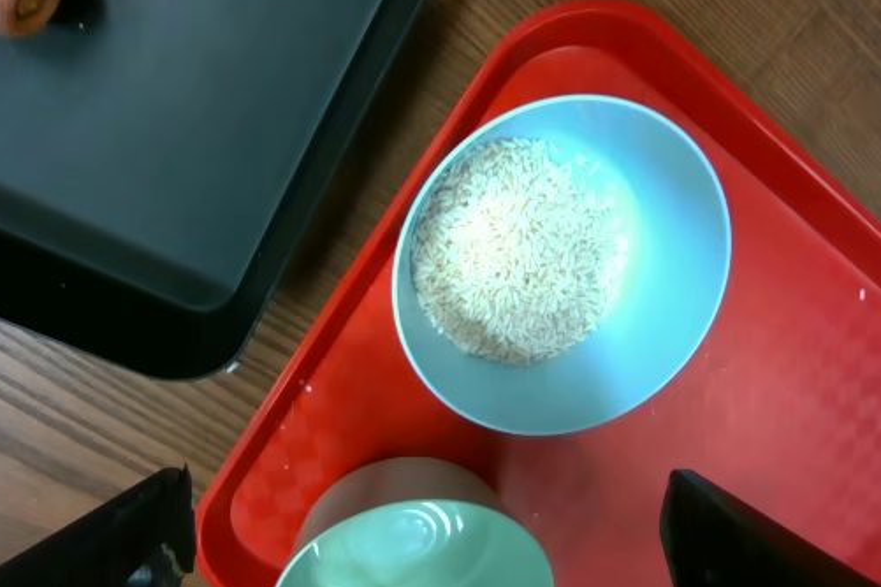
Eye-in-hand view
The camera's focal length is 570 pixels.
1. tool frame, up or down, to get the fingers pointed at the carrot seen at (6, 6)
up
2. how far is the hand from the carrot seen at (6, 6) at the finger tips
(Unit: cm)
17 cm
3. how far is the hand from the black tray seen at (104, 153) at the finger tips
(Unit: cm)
18 cm
